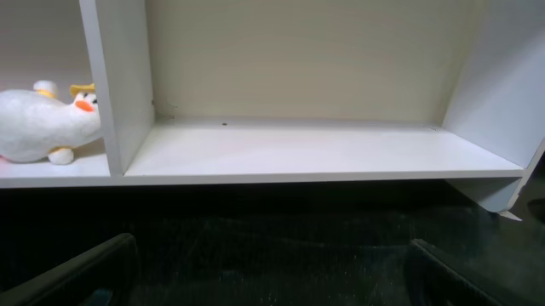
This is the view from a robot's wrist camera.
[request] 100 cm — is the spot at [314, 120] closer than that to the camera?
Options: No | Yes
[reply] Yes
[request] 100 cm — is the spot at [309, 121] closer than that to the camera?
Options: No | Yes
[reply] Yes
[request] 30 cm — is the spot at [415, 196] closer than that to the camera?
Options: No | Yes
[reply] No
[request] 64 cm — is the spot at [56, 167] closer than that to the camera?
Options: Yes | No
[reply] Yes
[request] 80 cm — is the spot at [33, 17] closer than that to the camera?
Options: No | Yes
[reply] Yes
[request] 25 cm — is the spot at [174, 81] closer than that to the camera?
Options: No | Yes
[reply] No
